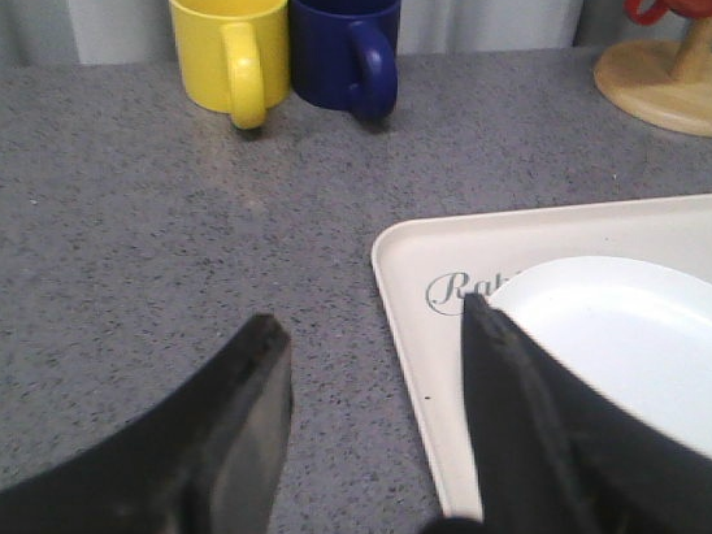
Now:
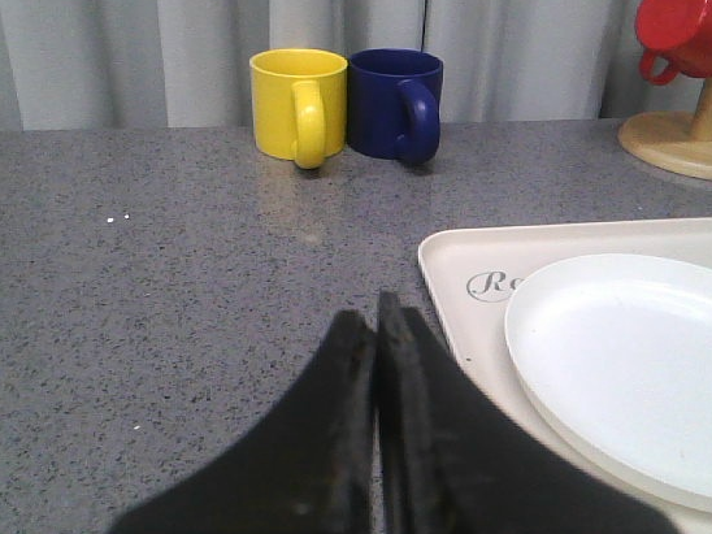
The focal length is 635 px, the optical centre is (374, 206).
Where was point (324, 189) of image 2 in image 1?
[265, 155]
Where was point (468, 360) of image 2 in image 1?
[427, 399]
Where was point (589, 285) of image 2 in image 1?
[559, 292]
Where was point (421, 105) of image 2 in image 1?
[375, 56]
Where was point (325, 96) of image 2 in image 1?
[262, 42]
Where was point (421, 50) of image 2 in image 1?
out of view
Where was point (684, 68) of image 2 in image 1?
[675, 6]
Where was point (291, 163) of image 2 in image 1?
[227, 118]
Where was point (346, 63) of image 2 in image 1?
out of view
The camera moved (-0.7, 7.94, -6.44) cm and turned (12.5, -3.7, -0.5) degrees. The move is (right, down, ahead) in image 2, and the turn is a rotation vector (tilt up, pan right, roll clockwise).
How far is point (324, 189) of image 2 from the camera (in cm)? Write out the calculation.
In image 1: (265, 155)
Lens distortion: small
Corrected for the turn = (265, 155) rotated by (-12.5, 3.7, 0.5) degrees = (306, 293)
Shift in y = 293 − 189 = 104 px
Pixels from centre = 293 − 206 = 87 px
Depth = (focal length × move down − pixels from centre × move ahead) / shift = (635 × 7.94 − 87 × (-6.44)) / 104 = (5041.9 − (-560.28)) / 104 = 5602.18 / 104 = 53.9 cm
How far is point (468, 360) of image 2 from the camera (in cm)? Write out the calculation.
In image 1: (427, 399)
Lens distortion: small
Corrected for the turn = (427, 399) rotated by (-12.5, 3.7, 0.5) degrees = (474, 567)
Shift in y = 567 − 360 = 207 px
Pixels from centre = 567 − 206 = 361 px
Depth = (focal length × move down − pixels from centre × move ahead) / shift = (635 × 7.94 − 361 × (-6.44)) / 207 = (5041.9 − (-2324.84)) / 207 = 7366.74 / 207 = 35.6 cm
